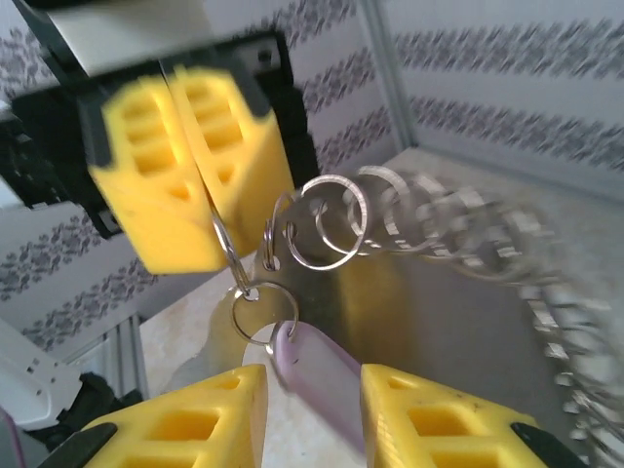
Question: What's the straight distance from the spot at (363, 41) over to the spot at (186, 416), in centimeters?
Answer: 85.9

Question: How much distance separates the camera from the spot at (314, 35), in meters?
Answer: 0.746

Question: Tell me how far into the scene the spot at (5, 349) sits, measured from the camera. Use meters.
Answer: 0.387

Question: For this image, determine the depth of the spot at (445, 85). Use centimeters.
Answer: 74.0

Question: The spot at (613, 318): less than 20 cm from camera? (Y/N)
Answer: N

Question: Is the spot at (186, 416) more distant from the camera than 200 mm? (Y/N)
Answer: N

